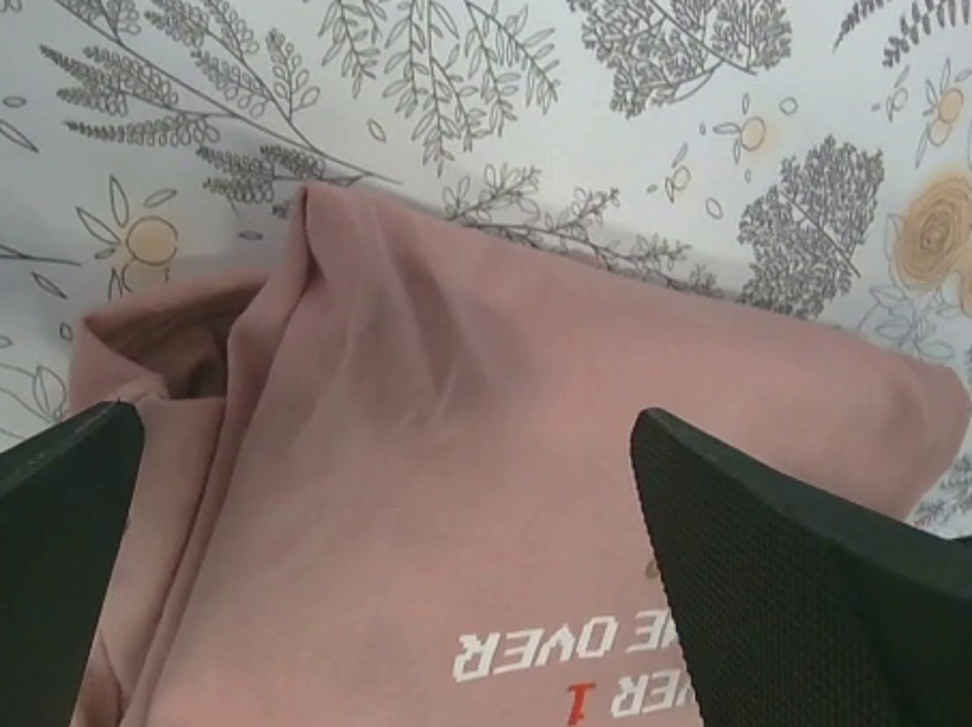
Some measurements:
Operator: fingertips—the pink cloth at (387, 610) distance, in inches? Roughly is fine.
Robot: 2
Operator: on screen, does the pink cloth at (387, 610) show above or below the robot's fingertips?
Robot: below
